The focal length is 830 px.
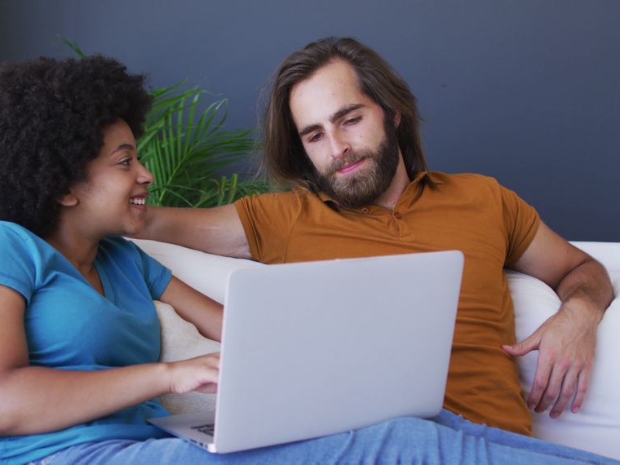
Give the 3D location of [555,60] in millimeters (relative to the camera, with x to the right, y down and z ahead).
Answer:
(887, -621, 3000)

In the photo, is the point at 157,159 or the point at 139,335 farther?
the point at 157,159

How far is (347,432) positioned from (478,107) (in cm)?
207

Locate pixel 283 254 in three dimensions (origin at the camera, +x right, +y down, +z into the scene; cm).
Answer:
(-6, 5, 189)

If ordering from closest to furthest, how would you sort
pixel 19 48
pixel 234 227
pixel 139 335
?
pixel 139 335
pixel 234 227
pixel 19 48

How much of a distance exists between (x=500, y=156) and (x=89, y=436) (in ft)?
7.09

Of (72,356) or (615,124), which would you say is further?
(615,124)

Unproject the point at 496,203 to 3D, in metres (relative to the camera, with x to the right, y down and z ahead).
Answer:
(0.44, -0.07, 1.94)

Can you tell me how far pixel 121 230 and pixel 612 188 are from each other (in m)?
2.13

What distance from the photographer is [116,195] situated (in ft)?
4.67

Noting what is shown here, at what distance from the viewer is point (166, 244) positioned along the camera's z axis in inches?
74.3

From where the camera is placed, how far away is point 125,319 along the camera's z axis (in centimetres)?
140

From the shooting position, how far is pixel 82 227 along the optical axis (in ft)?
4.73

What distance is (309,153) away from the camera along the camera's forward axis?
2006 millimetres

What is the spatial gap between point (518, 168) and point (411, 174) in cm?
102

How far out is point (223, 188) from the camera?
2478 mm

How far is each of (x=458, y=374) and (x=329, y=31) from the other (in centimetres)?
164

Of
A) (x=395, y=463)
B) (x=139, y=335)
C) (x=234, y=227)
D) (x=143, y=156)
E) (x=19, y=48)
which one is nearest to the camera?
(x=395, y=463)

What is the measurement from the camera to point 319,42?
2.12m

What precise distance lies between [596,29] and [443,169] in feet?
2.44

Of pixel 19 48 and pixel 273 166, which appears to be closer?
pixel 273 166

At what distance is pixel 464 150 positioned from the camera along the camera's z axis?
3029 mm

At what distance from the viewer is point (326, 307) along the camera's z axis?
3.53ft
